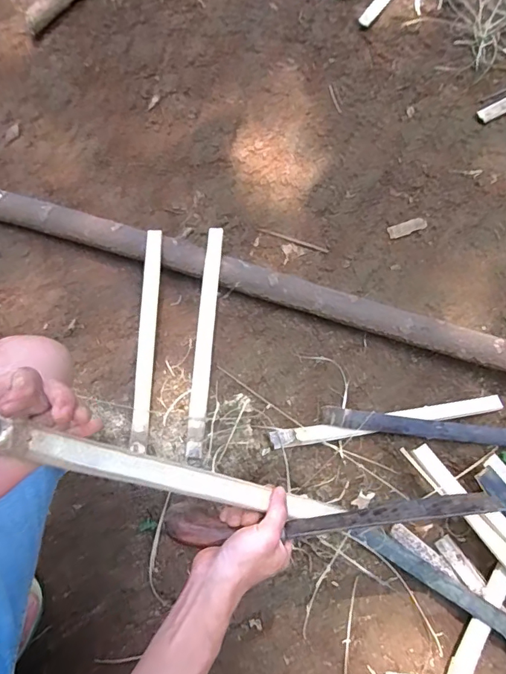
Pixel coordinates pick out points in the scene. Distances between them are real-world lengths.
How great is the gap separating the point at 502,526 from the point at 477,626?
0.152 m

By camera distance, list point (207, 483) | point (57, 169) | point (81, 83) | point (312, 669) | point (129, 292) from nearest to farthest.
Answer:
1. point (207, 483)
2. point (312, 669)
3. point (129, 292)
4. point (57, 169)
5. point (81, 83)

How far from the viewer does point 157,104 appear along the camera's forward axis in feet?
3.741

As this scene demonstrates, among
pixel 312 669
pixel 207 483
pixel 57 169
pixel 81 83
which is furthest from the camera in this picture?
pixel 81 83

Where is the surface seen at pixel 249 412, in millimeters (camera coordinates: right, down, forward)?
(-5, 133, 803)

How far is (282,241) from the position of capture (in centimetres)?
97.8

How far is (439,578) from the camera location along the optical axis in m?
0.683

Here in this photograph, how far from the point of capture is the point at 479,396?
33.21 inches

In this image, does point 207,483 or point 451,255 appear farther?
point 451,255

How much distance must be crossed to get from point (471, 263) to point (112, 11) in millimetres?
1087

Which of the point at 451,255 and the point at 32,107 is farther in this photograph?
the point at 32,107

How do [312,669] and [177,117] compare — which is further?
[177,117]

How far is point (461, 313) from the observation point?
92.1cm

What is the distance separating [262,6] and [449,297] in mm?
913

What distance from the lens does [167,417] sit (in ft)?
2.612

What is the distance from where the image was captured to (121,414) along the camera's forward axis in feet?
2.598

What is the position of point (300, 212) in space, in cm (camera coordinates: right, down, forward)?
(10.1, -25.9, 101.1)

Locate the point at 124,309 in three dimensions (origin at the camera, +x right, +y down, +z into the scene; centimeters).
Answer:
(-24.5, -4.9, 89.9)

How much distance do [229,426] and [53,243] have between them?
1.731 feet

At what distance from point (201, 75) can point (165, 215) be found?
0.405 m

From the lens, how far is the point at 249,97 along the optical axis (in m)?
1.144

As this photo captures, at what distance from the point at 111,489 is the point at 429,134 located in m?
1.013

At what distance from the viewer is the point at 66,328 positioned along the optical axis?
0.876m
